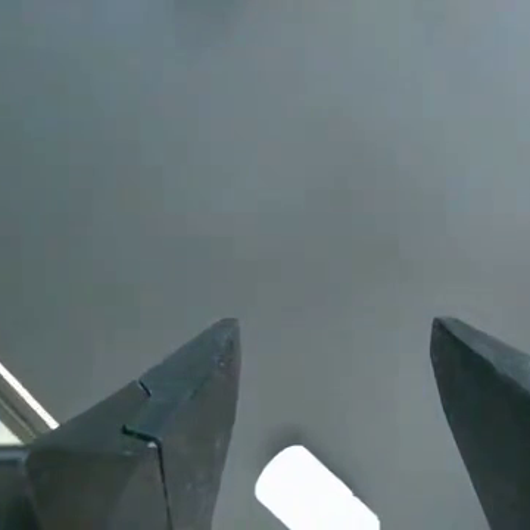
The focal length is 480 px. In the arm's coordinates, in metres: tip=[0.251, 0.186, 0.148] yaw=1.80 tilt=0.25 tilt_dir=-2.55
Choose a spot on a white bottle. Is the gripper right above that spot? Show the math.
White bottle: at (312, 493)
Going straight down, the gripper lands at: (348, 263)
Gap right in the image ≈ -0.017 m
Gap up in the image ≈ -0.119 m
Image right, in the arm's axes = (cos(yaw), sin(yaw)) = (cos(1.80), sin(1.80)) = (-0.227, 0.974)
Image up, in the arm's axes = (-sin(yaw), cos(yaw)) = (-0.974, -0.227)
Move = gap right × image right + gap up × image up = -0.017 × (-0.227, 0.974) + (-0.119) × (-0.974, -0.227) = (0.120, 0.010) m
Target = tip + move = (0.251, 0.186) + (0.120, 0.010) = (0.371, 0.196) m
Distance to move = √(0.120² + 0.010²) = 0.120 m
Lined up (within 0.02 m)? 0.120 ≥ 0.02, so no
